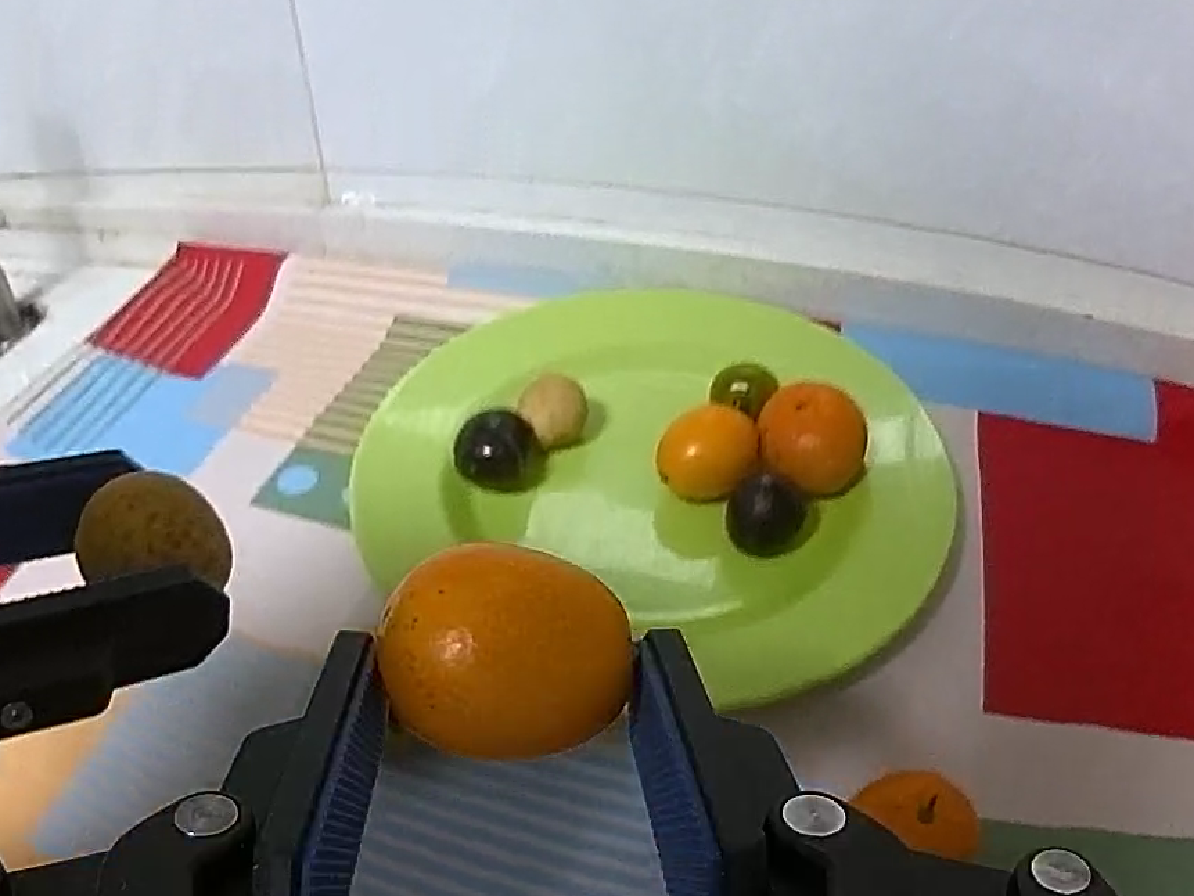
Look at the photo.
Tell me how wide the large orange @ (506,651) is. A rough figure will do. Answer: 3 cm
